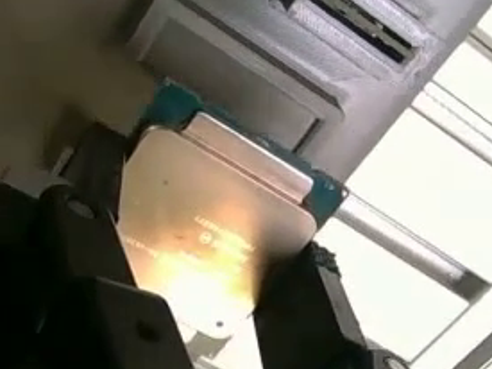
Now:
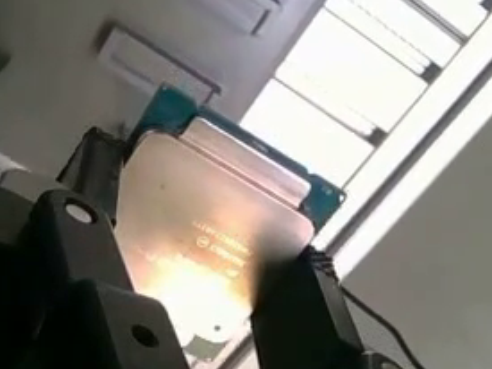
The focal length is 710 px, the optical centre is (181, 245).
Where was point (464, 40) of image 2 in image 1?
out of view
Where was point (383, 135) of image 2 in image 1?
[488, 285]
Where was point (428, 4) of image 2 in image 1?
out of view
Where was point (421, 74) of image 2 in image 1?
out of view
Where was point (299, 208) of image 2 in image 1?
moved
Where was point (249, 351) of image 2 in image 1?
out of view
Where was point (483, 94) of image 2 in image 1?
out of view
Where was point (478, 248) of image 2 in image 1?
out of view
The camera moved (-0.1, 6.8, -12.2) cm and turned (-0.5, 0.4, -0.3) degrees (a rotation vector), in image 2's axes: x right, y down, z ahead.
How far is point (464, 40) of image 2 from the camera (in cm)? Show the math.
Match in image 1: out of view, so can't triangulate
Depth by eye ≈ 33.5 cm
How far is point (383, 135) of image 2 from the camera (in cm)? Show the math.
Match in image 1: (488, 285)
Lens distortion: small
Corrected for the turn = (488, 285) rotated by (0.5, -0.4, 0.3) degrees = (482, 280)
Shift in y = 280 - 135 = 145 px
Pixels from centre = 280 - 245 = 35 px
Depth = (focal length * move down - pixels from centre * move ahead) / shift = (710 * 6.8 - 35 * (-12.2)) / 145 = (4828 - (-427)) / 145 = 5255 / 145 = 36.2 cm
